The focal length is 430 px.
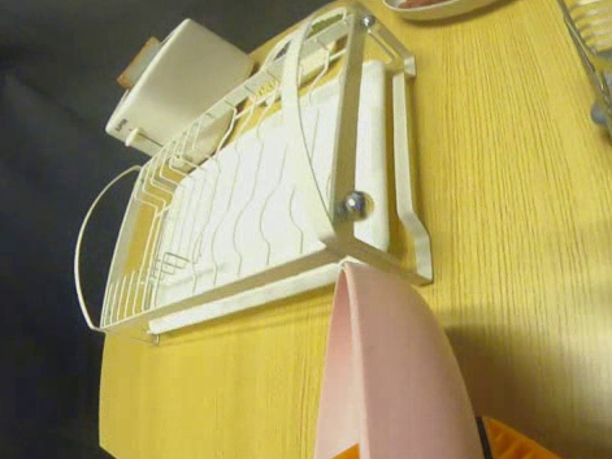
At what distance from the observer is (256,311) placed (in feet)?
1.220

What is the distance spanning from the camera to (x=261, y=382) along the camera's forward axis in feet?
1.087

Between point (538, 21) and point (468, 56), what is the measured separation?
73 mm

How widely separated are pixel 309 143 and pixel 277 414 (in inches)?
10.99

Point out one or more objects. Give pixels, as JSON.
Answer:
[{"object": "pink plate", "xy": [406, 437]}, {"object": "white wire dish rack", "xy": [263, 190]}]

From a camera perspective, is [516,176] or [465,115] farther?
[465,115]

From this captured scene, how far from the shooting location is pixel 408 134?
305 mm

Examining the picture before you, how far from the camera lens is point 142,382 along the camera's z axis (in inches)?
20.58

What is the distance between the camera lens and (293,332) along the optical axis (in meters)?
0.324

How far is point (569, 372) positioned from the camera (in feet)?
0.553

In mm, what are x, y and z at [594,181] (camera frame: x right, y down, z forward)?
(159, -35, 198)

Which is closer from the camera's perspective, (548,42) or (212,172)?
(548,42)

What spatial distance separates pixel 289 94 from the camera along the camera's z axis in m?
0.221

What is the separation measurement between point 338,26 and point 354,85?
11.3 cm

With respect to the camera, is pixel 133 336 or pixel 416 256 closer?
pixel 416 256

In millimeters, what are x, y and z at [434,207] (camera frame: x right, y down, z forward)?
(86, -18, 277)

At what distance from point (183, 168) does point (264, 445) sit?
45.3cm

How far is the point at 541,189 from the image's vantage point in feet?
0.731
